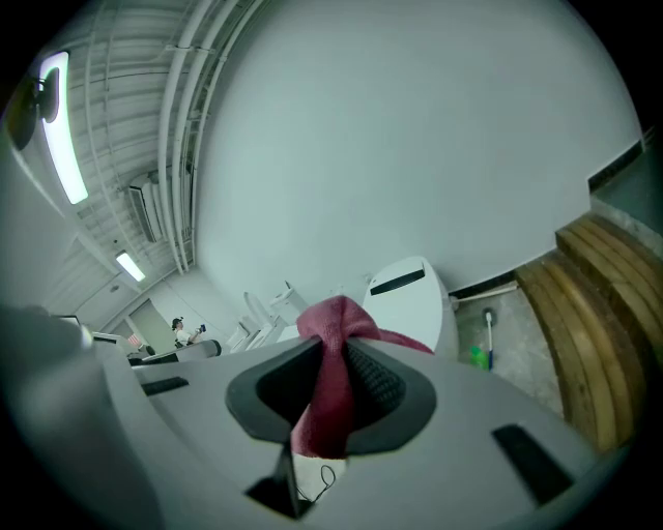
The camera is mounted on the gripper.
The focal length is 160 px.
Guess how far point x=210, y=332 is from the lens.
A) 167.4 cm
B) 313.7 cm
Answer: B) 313.7 cm
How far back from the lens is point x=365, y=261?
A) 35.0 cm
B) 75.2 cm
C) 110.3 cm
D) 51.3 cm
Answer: C) 110.3 cm
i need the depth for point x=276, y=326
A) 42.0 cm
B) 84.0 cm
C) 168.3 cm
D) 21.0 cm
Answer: C) 168.3 cm
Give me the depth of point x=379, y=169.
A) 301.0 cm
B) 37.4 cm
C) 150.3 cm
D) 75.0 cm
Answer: D) 75.0 cm
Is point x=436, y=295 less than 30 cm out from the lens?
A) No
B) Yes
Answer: A) No
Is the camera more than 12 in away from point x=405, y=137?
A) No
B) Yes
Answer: B) Yes
